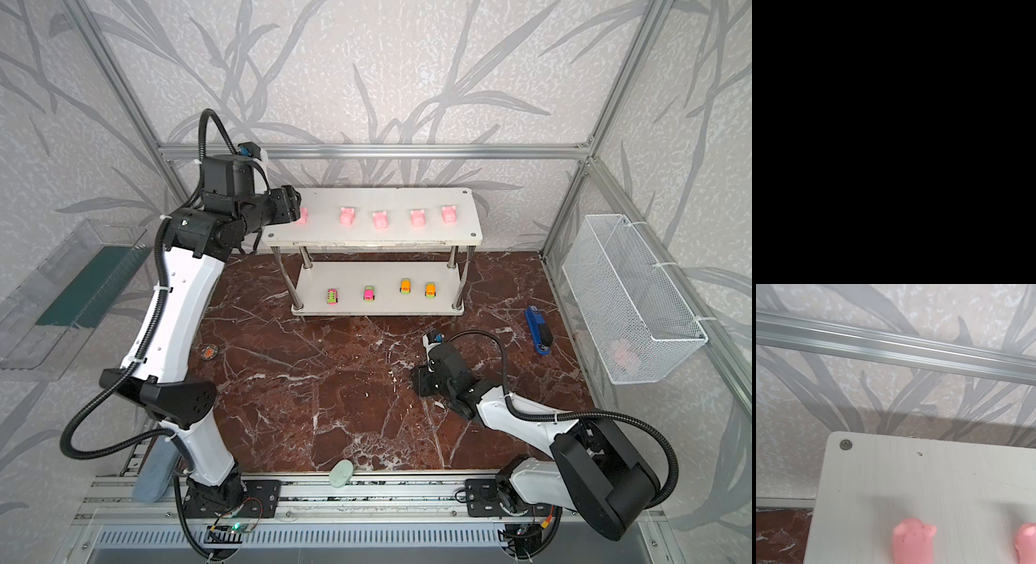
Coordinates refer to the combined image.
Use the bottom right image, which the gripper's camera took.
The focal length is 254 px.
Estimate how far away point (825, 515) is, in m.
0.214
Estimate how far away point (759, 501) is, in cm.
57.7
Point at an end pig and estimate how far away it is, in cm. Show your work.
Position in the image: (913, 550)
Endpoints: (891, 547), (933, 551)
Apparent size = sqrt((933 - 891)**2 + (551 - 547)**2) = 42 px
True size ~ 3.2 cm
Depth = focal length * true size / apparent size = 254 * 3.2 / 42 = 19.4 cm
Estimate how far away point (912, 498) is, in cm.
24.2
